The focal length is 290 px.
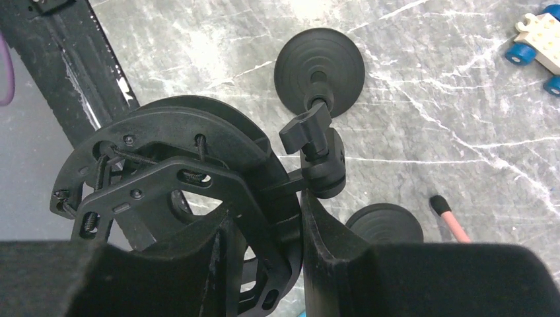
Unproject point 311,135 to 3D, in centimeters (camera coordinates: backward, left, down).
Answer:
(-10.9, -1.0, -0.8)

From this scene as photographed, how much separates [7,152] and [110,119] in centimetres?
17.5

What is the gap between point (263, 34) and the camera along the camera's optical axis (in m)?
0.36

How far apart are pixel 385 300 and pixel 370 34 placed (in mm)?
370

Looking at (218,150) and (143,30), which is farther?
(143,30)

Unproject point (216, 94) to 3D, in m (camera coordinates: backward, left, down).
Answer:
(-0.380, 0.092, -0.083)

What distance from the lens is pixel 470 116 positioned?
14.44 inches

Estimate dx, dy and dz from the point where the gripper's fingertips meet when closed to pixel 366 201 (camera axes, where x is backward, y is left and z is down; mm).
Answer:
(-258, -122, 44)

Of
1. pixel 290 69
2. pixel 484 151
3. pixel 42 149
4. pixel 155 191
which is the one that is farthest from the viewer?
pixel 42 149

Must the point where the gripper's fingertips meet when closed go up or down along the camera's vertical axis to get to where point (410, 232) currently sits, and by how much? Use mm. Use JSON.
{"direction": "down", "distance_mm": 86}

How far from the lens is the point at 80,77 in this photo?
38.3 centimetres

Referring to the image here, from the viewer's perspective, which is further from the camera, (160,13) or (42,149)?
(42,149)

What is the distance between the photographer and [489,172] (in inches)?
15.15

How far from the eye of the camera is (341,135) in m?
0.38

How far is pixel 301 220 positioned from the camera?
11.9 cm

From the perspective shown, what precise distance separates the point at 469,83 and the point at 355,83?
14.5cm

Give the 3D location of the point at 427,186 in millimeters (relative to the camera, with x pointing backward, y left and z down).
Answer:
(-396, -198, 41)

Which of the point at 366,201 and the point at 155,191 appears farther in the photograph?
the point at 366,201

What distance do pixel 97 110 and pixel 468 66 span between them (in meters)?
0.49

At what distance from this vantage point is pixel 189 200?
42.5 cm

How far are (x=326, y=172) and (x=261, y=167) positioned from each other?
2.5cm

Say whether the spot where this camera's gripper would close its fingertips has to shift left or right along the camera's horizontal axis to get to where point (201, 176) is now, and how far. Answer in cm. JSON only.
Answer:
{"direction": "left", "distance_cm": 2.3}

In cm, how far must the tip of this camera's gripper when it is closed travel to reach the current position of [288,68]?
23.8

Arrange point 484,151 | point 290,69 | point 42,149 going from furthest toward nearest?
1. point 42,149
2. point 484,151
3. point 290,69

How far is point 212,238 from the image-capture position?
0.263ft

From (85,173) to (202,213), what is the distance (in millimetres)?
338

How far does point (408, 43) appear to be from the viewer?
1.141 ft
